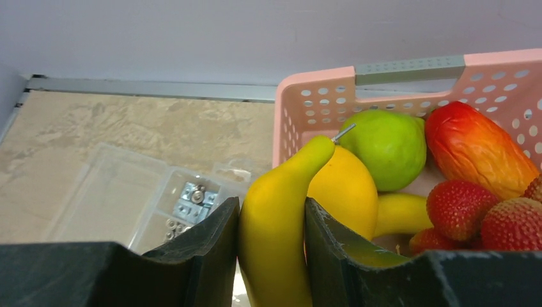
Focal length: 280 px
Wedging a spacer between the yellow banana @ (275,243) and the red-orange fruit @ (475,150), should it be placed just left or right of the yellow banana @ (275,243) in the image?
Right

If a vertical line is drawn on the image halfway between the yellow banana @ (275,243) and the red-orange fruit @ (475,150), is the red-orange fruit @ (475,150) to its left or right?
Right

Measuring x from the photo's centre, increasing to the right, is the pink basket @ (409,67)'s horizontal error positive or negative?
Positive

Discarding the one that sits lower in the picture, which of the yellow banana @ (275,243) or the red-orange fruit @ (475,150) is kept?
The red-orange fruit

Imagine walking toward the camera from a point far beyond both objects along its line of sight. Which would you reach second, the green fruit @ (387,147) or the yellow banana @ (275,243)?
The yellow banana

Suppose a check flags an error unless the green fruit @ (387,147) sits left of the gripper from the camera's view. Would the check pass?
No

